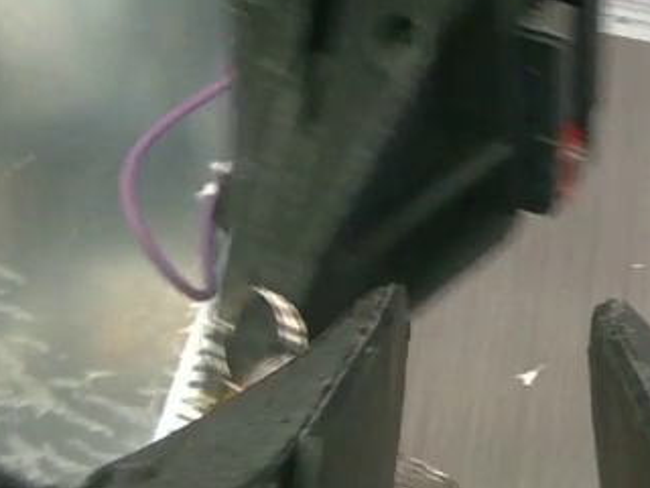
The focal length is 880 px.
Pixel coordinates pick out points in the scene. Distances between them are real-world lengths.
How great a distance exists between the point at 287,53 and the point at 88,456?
0.477m

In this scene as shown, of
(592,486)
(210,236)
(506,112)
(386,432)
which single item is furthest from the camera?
(210,236)

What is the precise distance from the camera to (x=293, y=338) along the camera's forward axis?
160mm

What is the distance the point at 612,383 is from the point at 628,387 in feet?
0.040

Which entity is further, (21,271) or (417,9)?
(21,271)

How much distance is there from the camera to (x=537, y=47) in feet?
0.548

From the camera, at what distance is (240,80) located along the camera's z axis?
16.6 cm

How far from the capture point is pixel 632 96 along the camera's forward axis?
27.26 inches

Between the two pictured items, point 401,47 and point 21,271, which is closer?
point 401,47

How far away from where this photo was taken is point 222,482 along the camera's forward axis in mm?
74

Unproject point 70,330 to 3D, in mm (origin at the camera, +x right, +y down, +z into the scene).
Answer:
(-162, 56, 628)

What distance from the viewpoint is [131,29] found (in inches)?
29.29

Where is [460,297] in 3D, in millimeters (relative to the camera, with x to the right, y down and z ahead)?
(97, 38, 622)

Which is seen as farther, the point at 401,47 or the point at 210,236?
the point at 210,236

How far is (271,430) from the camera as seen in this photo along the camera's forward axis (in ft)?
0.298

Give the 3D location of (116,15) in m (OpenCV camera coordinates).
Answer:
(-0.162, -0.185, 0.751)

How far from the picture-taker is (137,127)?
0.700 metres

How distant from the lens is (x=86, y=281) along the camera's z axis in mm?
643

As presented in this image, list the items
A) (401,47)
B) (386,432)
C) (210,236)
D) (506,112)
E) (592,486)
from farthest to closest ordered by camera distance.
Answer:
(210,236)
(592,486)
(506,112)
(401,47)
(386,432)

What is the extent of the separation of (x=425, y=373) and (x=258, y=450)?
523 millimetres

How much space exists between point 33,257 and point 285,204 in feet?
1.730

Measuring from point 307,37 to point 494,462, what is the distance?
18.15 inches

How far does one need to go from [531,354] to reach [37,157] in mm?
384
